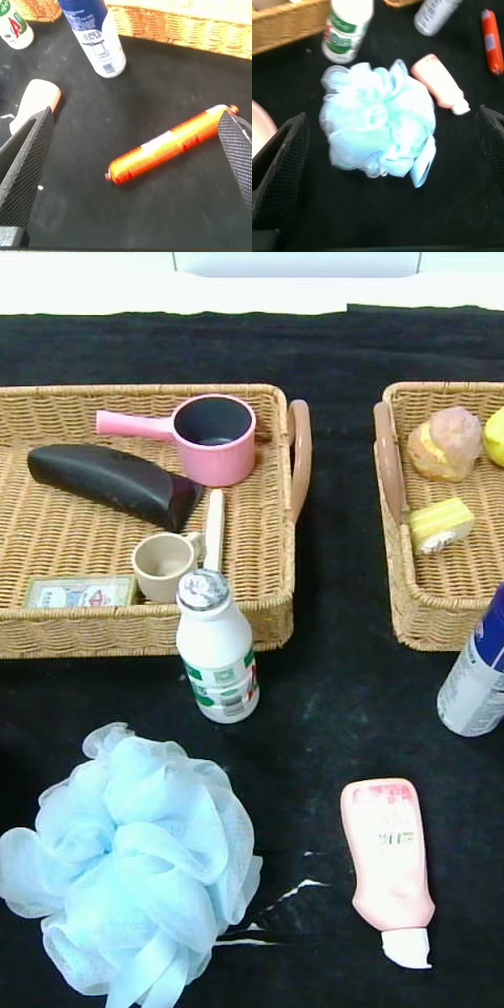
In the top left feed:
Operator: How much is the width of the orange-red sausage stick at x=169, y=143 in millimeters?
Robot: 30
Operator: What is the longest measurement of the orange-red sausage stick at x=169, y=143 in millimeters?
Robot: 177
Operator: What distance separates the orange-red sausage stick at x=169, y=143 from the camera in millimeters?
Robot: 270
